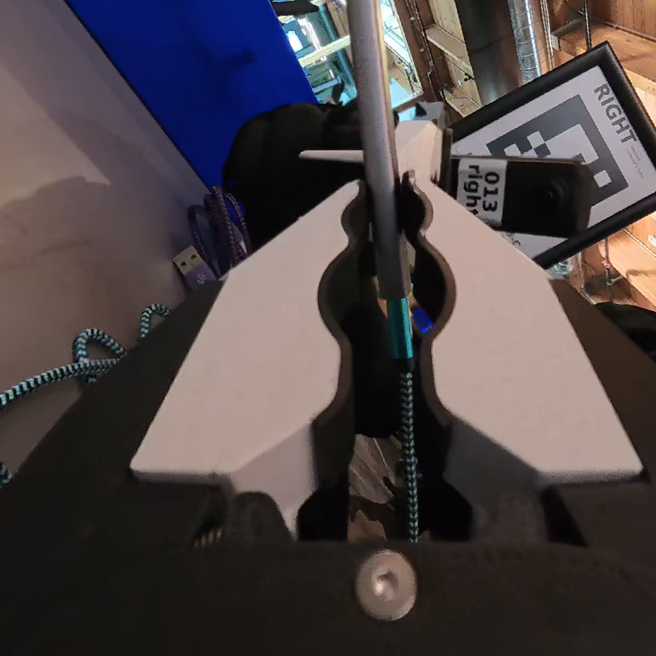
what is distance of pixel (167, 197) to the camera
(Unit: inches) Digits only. 11.8
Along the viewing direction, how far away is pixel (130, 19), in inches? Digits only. 11.0
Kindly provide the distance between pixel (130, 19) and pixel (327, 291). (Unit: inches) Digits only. 11.0
